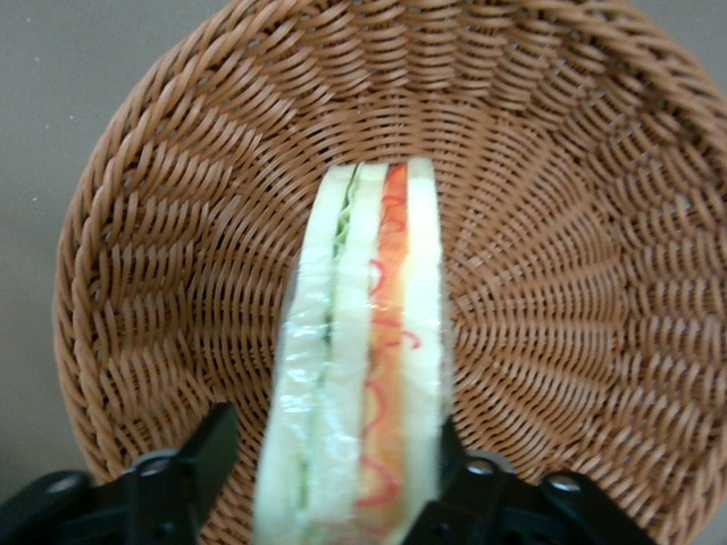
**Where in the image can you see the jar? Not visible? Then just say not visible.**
not visible

